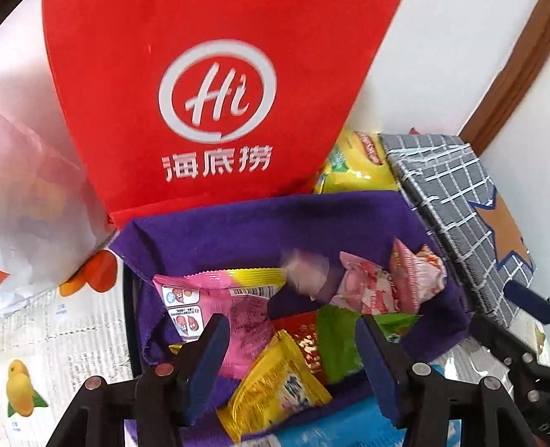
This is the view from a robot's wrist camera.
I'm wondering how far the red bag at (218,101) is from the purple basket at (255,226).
14 cm.

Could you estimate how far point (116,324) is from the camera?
20 cm.

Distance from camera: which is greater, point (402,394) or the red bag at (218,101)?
The red bag at (218,101).

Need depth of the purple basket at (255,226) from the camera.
27 cm.

